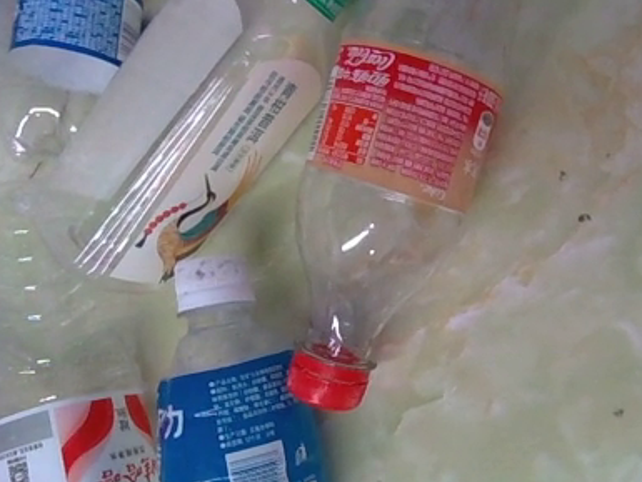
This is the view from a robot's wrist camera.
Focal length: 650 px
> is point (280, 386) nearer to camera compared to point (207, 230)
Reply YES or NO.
YES
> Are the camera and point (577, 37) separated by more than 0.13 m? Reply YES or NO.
YES
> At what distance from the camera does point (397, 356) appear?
Roughly 0.267 m
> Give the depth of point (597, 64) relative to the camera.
Roughly 0.234 m
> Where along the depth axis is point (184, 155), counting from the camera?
Roughly 0.265 m
